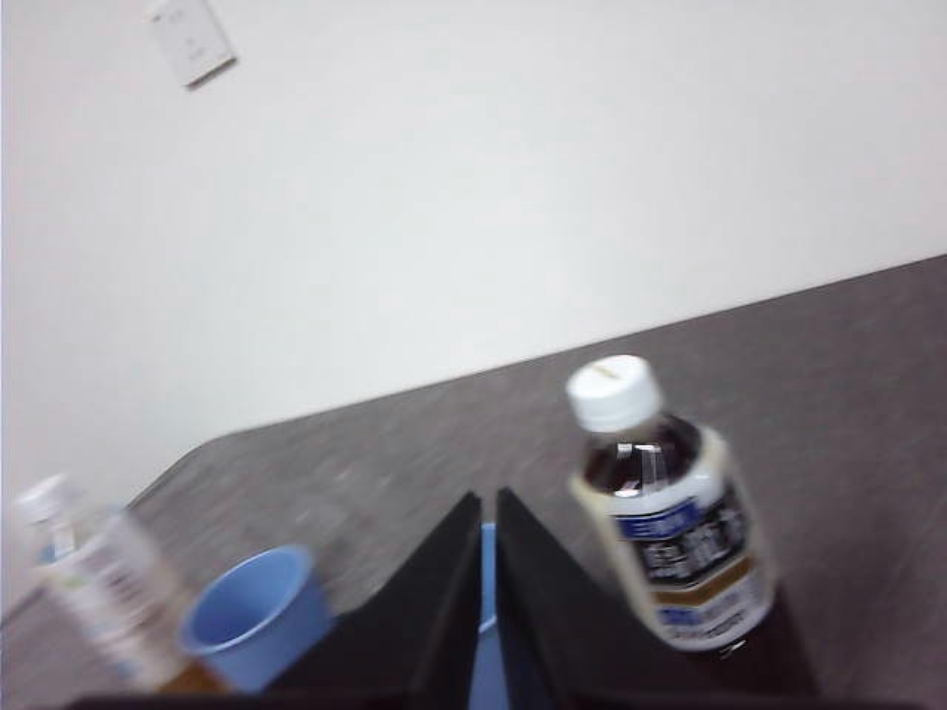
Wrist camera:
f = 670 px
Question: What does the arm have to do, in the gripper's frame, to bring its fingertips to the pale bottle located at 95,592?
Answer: Left by 0.249 meters, then down by 0.225 meters, then forward by 0.239 meters

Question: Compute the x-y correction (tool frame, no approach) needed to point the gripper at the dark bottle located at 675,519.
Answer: Right by 0.067 meters, then down by 0.069 meters

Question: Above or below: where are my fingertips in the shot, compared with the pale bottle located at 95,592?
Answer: Above

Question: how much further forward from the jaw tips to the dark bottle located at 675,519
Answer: ~0.096 meters

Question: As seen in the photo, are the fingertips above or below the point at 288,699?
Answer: Above

